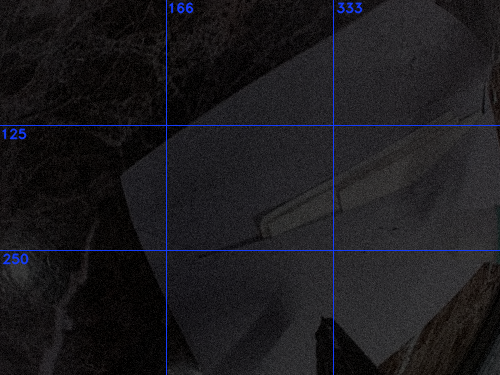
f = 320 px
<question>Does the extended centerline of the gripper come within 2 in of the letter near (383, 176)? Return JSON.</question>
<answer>{"answer": false}</answer>
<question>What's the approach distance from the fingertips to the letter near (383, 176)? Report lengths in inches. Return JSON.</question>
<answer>{"answer_in": 1.9}</answer>
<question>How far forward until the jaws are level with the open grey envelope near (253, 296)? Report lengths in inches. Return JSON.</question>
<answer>{"answer_in": 0.6}</answer>
